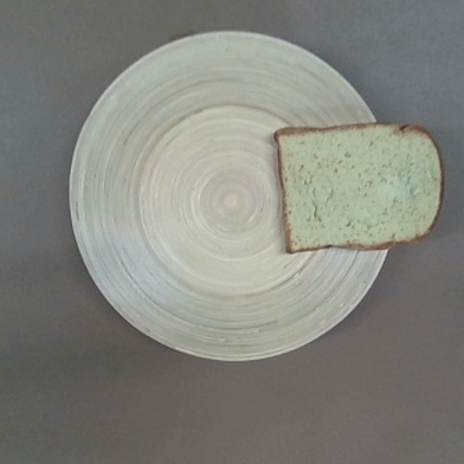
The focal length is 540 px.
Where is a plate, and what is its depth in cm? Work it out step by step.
Position in the image: (171, 193)
Endpoints: (210, 32), (238, 360)
Apparent size = √((238 − 210)² + (360 − 32)²) = 329 px
Real size ≈ 30.2 cm
Distance = focal length × real size ÷ apparent size = 540 × 30.2 ÷ 329 = 49.6 cm
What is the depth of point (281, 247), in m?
0.533
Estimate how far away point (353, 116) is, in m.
0.483
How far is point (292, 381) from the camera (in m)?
0.579
